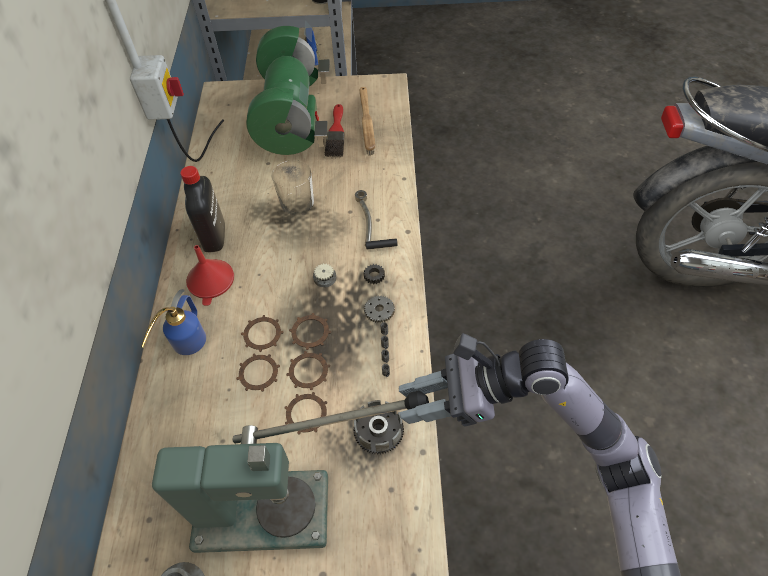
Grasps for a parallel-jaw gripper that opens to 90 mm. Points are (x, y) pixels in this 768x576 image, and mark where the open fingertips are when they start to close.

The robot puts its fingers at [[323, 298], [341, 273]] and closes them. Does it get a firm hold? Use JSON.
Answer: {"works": false, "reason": "slips"}

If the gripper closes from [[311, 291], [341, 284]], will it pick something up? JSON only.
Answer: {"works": false, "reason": "slips"}

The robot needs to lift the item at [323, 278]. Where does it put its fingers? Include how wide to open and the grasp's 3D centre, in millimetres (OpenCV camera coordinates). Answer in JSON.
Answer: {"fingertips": [[309, 281], [339, 275]], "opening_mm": 73, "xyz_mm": [-143, -23, 1473]}

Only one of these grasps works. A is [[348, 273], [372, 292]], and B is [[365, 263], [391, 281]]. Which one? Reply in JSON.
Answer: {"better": "B", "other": "misses"}

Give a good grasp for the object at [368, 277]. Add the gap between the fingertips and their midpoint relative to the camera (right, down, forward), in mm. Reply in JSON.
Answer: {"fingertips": [[358, 277], [389, 275]], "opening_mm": 75, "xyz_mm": [-24, -29, 1478]}

